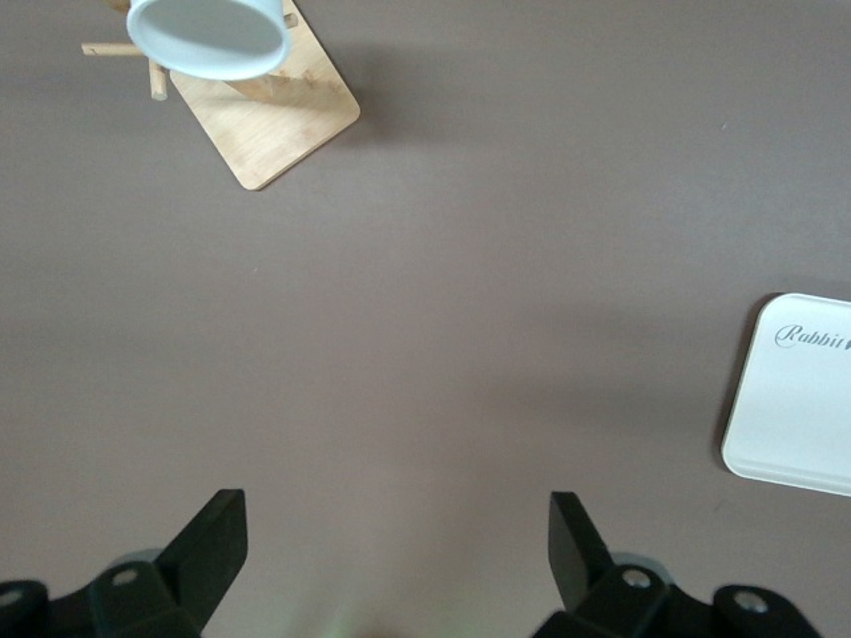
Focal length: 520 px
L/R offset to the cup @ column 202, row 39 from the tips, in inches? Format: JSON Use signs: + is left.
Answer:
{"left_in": 5.2}
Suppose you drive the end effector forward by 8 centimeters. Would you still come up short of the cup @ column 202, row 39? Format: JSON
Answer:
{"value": true}
